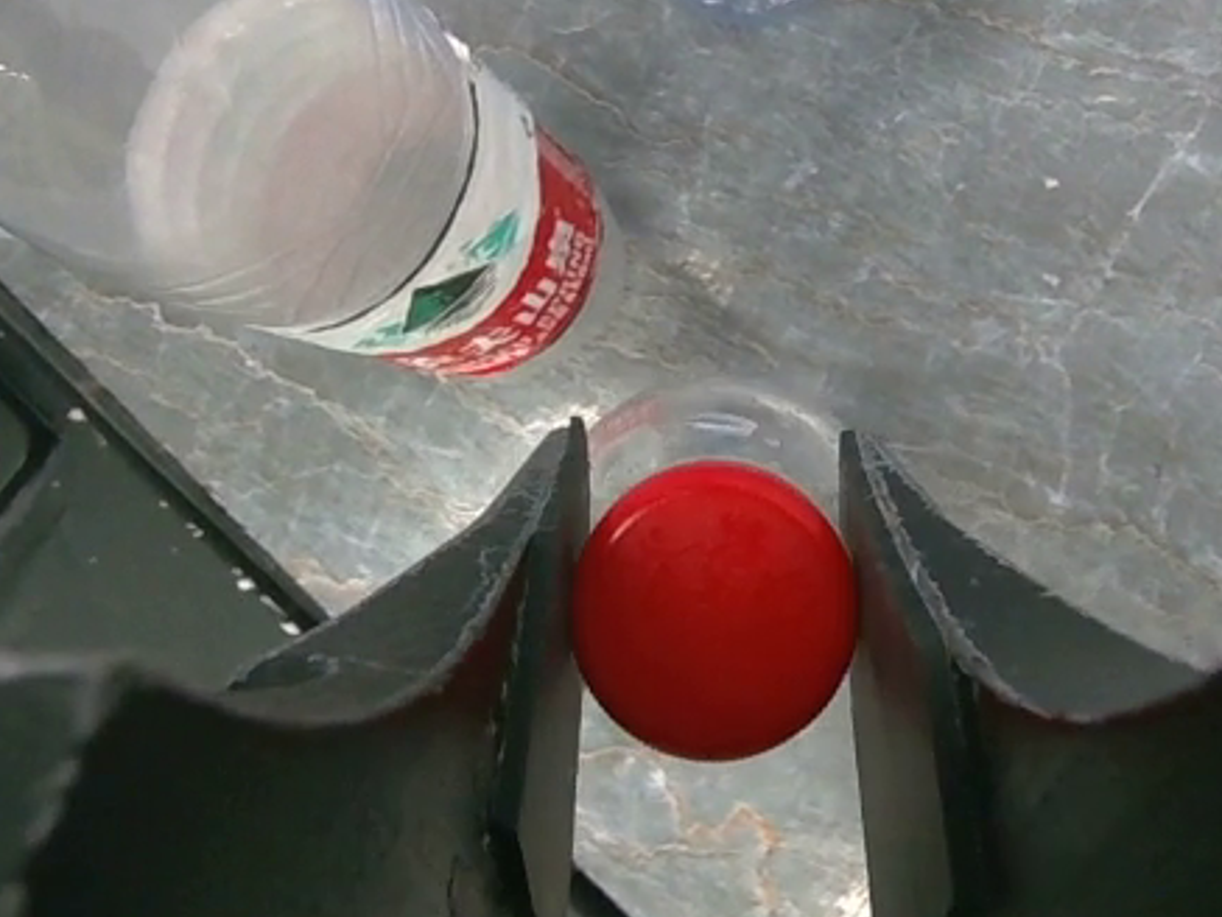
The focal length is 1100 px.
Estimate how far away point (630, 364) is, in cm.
30.2
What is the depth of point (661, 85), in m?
0.313
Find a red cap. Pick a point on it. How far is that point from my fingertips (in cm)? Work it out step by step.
Where the fingertips would meet: at (721, 460), depth ≈ 14.9 cm
Red cap: at (714, 582), depth ≈ 11.5 cm
Ahead = object depth - fingertip depth = 11.5 - 14.9 = -3.4 cm
Right of the fingertips ≈ 0.0 cm
Down from the fingertips ≈ 0.8 cm
Straight-line distance = sqrt(ahead^2 + right^2 + down^2) = sqrt((-3.4)^2 + 0.0^2 + 0.8^2) = 3.5 cm
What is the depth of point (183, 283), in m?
0.153
